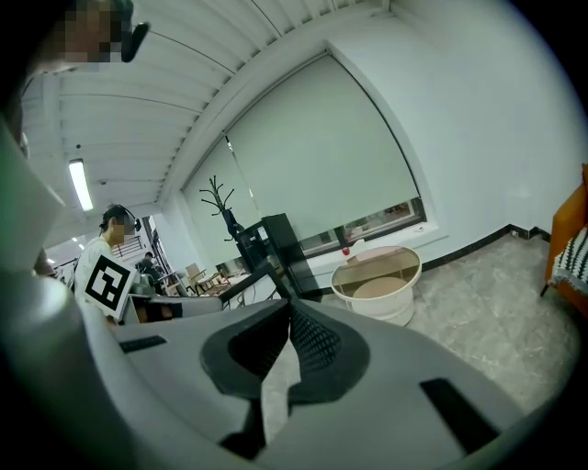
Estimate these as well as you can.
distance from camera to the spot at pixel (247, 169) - 1.65m
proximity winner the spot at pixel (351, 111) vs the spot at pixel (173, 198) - the spot at pixel (351, 111)
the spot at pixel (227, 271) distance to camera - 2.79m
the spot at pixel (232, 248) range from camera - 2.16m
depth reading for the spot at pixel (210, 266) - 2.55m
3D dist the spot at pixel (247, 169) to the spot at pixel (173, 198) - 2.06m
